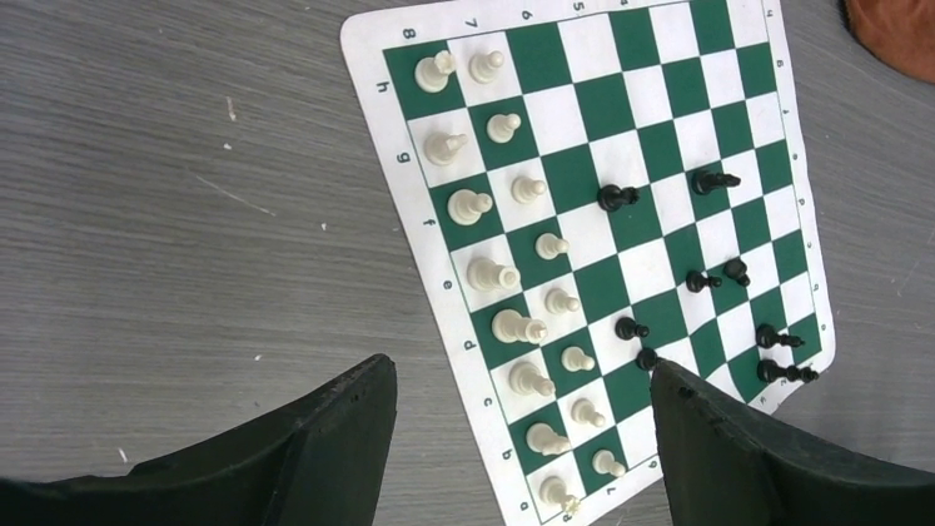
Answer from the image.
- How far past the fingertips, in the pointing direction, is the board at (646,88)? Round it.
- 26 cm.
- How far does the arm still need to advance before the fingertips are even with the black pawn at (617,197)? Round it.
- About 19 cm along the axis.
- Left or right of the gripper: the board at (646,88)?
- Looks like right.
